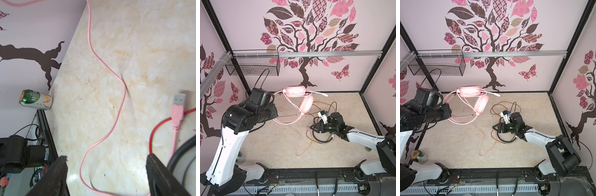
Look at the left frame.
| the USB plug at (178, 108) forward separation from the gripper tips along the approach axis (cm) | 8.6 |
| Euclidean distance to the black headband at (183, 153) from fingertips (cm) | 9.5 |
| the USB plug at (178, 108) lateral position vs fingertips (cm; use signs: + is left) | -10.4 |
